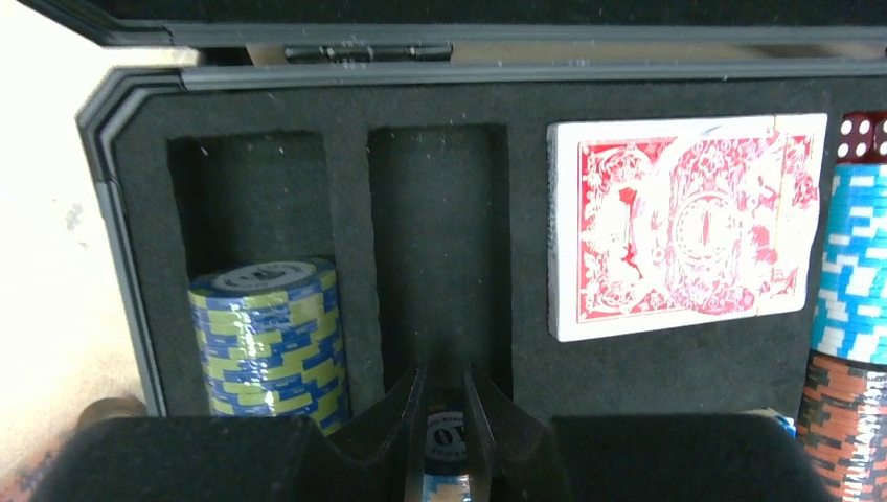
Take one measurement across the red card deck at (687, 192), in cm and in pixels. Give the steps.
Actual size ~ 6.4 cm
Edges: (684, 119), (693, 325)
Size in pixels = sqrt((693 - 684)**2 + (325 - 119)**2) = 206 px
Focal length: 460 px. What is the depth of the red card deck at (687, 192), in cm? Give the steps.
Distance = focal length * actual size / size in pixels = 460 * 6.4 / 206 = 14.3 cm
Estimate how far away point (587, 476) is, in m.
0.032
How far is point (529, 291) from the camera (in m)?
0.141
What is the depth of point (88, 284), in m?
0.166
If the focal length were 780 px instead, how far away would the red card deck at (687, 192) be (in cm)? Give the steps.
Distance = focal length * actual size / size in pixels = 780 * 6.4 / 206 = 24.2 cm
